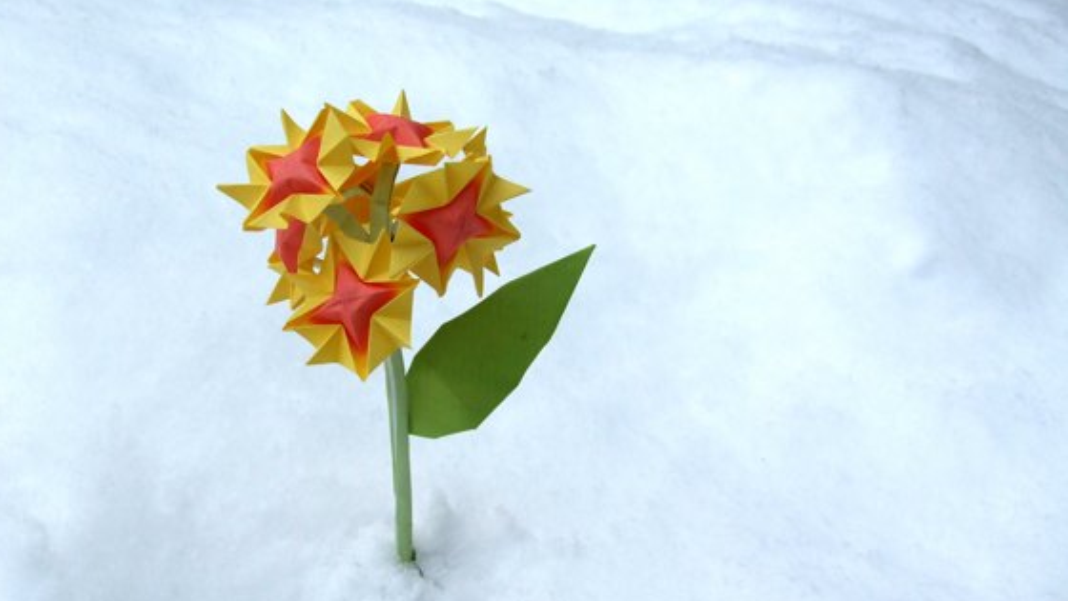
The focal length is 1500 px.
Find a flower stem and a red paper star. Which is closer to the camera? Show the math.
Flower stem: at (401, 455), depth ≈ 55.0 cm
Red paper star: at (353, 306), depth ≈ 46.3 cm
Compare the depths: 46.3 < 55.0
Closer: red paper star
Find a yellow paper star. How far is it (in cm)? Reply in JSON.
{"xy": [296, 174], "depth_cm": 47.8}
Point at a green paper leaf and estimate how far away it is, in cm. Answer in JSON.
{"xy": [489, 350], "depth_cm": 52.1}
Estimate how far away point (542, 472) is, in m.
0.626
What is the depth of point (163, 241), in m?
0.700
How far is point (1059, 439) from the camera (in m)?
0.631
